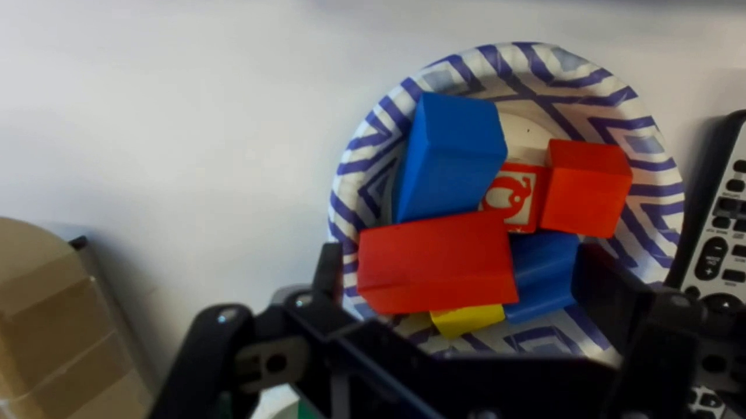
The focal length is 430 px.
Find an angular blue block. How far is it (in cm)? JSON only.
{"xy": [455, 154], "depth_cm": 15.8}
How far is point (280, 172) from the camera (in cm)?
20.9
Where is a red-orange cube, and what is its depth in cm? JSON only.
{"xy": [586, 189], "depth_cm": 17.6}
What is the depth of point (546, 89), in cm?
18.2
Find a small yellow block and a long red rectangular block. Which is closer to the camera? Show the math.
Small yellow block: at (468, 319), depth ≈ 19.0 cm
Long red rectangular block: at (433, 262), depth ≈ 16.7 cm
Comparison: 16.7 < 19.0
Closer to the camera: long red rectangular block
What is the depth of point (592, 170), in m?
0.174
